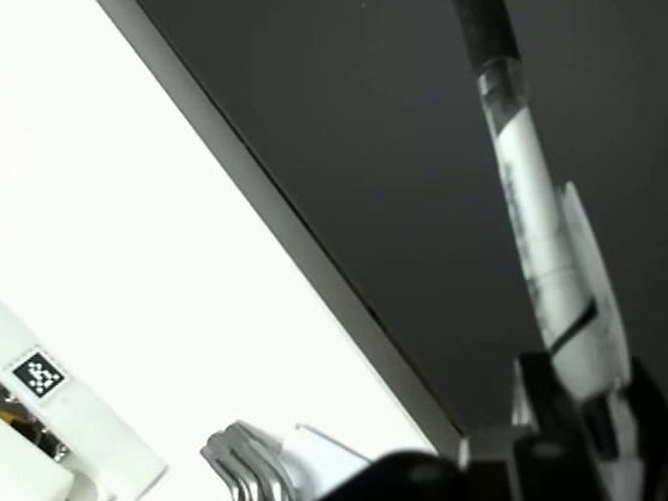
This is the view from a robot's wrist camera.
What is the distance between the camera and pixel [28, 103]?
Roughly 40.9 centimeters from the viewpoint.
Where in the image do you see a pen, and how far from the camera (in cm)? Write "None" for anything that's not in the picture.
[529, 196], 16.5 centimeters
